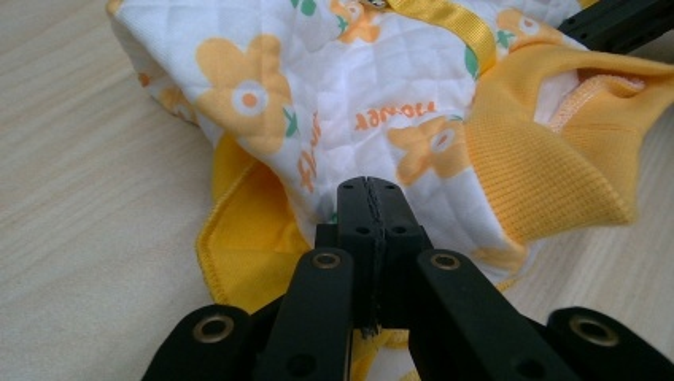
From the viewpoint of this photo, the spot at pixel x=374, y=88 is 4.5 inches away.
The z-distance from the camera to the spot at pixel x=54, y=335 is 3.6 inches.
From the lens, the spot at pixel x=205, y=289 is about 3.8 inches away.
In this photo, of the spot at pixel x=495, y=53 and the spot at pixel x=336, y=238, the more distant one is the spot at pixel x=495, y=53.
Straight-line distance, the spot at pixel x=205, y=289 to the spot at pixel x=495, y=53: 5.0 inches.
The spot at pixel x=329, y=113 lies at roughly 4.3 inches from the camera.
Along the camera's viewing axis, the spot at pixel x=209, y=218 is 3.7 inches out.
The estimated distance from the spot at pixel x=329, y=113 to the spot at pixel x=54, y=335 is 3.8 inches.
